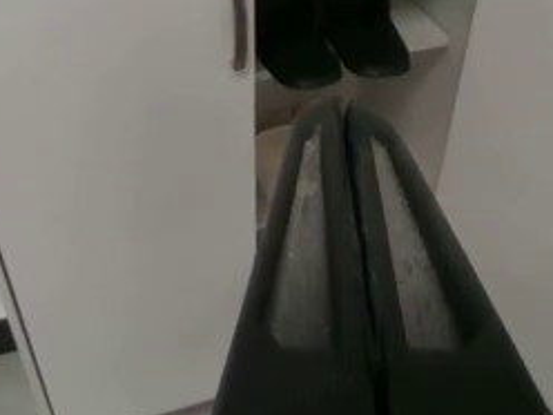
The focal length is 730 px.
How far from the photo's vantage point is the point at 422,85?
0.797 m

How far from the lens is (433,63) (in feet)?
2.487

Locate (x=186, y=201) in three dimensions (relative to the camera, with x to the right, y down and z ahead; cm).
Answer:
(-7.8, -0.6, 63.4)

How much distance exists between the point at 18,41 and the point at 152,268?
262 millimetres

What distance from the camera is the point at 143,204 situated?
2.024 feet

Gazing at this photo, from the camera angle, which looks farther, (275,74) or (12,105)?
(275,74)

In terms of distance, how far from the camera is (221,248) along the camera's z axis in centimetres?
69.3

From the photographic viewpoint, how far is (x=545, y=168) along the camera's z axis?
2.226ft

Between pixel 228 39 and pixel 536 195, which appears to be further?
pixel 536 195

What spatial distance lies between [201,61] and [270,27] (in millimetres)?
152

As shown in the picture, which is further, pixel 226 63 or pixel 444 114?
pixel 444 114

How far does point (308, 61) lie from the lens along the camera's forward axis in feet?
2.146

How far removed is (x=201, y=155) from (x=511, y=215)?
329 mm

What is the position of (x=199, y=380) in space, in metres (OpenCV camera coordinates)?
(-0.085, 0.188, 0.821)

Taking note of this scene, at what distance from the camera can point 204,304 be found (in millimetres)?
739

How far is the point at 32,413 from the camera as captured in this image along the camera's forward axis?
99.1 cm

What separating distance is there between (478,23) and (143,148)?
31.4 centimetres

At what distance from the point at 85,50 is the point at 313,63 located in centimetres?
22.5

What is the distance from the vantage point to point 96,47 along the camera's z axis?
19.81 inches

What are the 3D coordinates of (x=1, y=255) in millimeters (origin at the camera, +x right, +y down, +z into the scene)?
(-220, 37, 590)

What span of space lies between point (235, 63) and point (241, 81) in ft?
0.074
